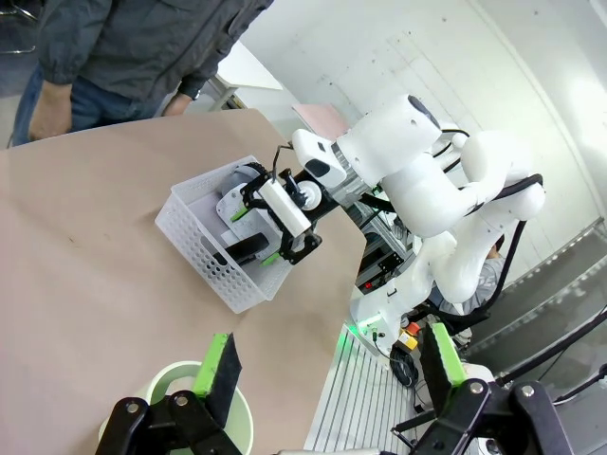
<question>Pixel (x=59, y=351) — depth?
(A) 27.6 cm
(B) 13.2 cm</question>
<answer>A</answer>
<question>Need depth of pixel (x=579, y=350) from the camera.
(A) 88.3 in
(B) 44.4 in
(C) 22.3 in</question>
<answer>A</answer>
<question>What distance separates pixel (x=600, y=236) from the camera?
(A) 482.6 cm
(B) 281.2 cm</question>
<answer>B</answer>
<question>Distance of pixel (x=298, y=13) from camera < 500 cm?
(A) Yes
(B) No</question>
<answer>A</answer>
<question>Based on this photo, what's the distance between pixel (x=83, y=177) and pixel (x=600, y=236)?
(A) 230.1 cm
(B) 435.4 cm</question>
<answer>B</answer>
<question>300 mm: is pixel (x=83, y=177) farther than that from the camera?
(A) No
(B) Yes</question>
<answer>B</answer>
